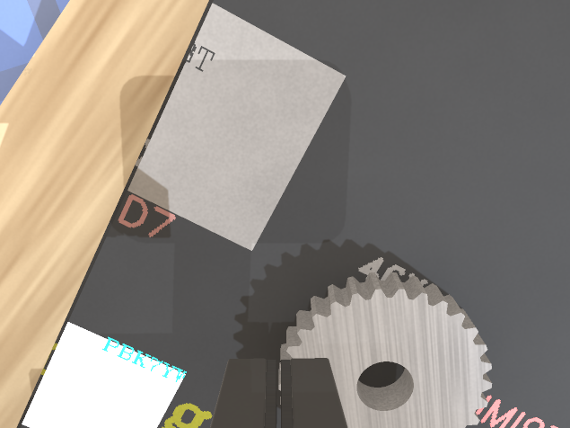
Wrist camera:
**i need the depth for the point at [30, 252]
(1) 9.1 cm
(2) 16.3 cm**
2

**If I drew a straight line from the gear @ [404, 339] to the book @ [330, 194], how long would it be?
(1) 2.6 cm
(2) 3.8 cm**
2

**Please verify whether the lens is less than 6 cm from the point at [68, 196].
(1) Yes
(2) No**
2

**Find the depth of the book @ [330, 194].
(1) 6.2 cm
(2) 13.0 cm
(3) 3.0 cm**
2

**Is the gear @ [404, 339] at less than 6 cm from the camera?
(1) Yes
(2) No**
2

